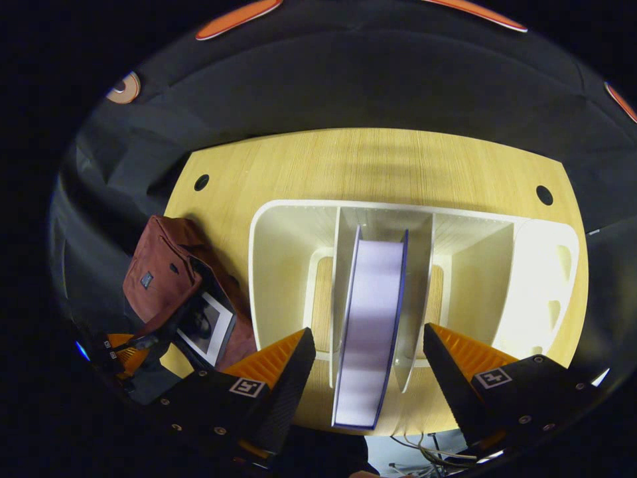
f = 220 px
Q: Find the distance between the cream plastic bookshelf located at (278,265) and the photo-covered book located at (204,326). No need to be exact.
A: Around 261 millimetres.
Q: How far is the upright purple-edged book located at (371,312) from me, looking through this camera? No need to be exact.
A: About 103 millimetres from the camera.
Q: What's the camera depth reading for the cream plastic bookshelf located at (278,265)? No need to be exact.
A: Looks like 262 millimetres.
